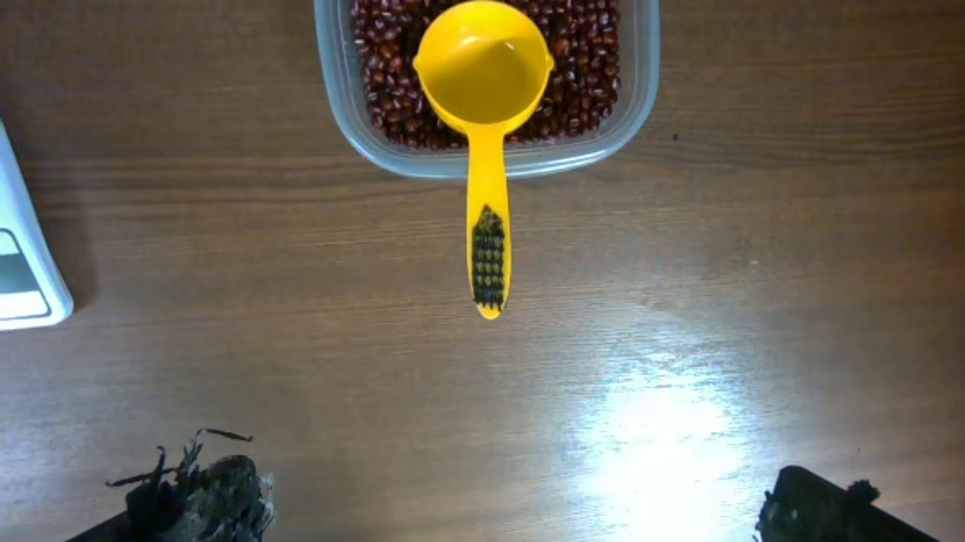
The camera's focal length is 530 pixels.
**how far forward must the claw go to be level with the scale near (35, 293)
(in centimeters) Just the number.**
21.3

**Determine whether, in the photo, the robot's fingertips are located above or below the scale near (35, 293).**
below

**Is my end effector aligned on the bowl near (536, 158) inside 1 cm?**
no

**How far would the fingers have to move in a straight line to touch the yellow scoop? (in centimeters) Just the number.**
23.9

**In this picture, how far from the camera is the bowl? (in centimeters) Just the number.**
26.8

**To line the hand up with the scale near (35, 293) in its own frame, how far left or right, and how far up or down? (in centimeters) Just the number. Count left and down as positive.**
[29.2, 6.0]

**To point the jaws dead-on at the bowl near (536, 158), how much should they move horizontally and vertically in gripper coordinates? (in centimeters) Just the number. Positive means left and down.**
[-0.7, -2.2]

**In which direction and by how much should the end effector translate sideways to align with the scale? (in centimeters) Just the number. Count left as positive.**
29.2

